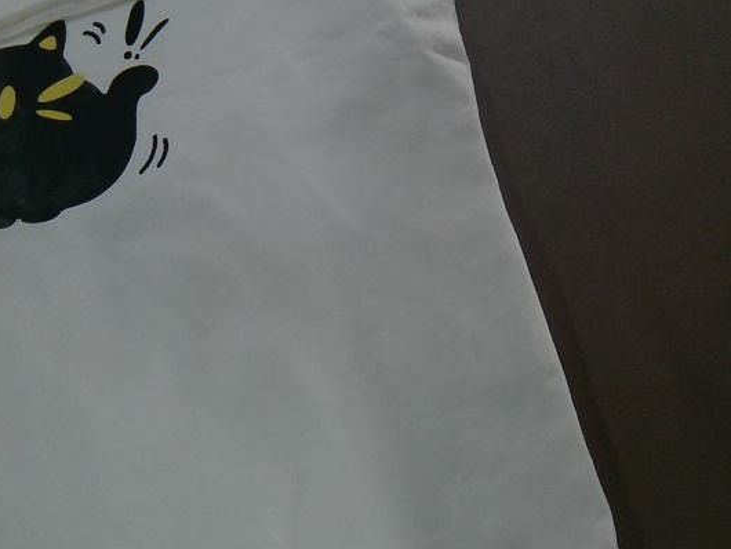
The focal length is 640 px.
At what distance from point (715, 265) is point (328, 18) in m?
0.21

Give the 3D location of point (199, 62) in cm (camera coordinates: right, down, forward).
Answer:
(-8.5, -10.8, 32.2)

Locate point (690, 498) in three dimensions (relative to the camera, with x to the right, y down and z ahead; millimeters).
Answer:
(117, 81, 235)

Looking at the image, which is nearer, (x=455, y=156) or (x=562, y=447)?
(x=562, y=447)

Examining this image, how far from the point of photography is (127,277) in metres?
0.30

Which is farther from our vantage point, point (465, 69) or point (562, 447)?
point (465, 69)

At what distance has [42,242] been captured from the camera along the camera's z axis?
12.44 inches

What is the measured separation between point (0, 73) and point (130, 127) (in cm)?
9.6

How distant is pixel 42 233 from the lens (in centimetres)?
31.7

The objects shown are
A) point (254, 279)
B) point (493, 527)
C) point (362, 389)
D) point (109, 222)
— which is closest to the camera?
point (493, 527)

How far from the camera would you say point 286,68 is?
311mm

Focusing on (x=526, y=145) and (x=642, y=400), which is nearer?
(x=642, y=400)

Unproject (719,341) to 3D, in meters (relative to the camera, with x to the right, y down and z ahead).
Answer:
(0.133, 0.025, 0.245)

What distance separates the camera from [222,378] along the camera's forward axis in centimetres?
28.0

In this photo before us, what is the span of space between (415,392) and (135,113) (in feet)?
0.66

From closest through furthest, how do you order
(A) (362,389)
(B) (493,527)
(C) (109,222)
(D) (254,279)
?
(B) (493,527)
(A) (362,389)
(D) (254,279)
(C) (109,222)

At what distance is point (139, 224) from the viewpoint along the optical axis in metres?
0.31

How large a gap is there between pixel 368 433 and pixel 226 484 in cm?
6.4

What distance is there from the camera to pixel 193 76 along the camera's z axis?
32.1cm

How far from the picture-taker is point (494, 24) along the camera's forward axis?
29.5 cm

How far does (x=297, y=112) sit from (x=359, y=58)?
3.9cm

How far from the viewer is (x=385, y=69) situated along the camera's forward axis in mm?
300

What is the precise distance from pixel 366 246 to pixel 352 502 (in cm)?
10.7
